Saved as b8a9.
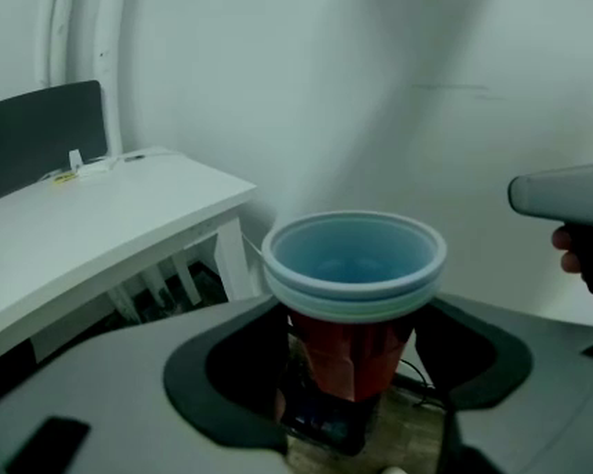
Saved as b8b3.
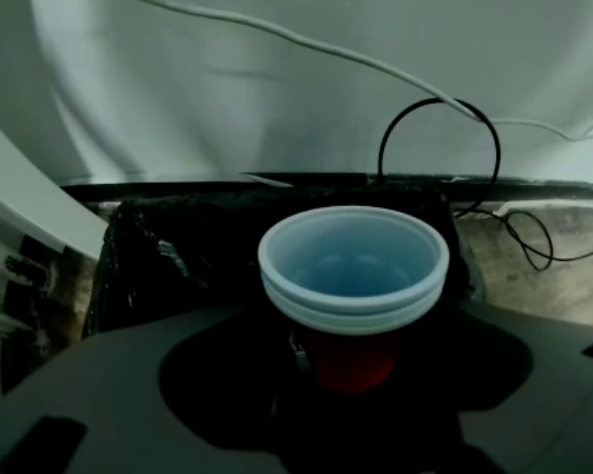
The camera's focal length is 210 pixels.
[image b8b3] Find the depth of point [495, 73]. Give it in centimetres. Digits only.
12.7
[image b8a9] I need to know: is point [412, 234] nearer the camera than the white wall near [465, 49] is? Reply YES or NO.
YES
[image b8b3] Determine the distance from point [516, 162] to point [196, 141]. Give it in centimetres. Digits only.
60.9
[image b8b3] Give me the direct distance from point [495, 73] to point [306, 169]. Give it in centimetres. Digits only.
33.0
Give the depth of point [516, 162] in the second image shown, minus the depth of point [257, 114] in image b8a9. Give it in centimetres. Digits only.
-23.2
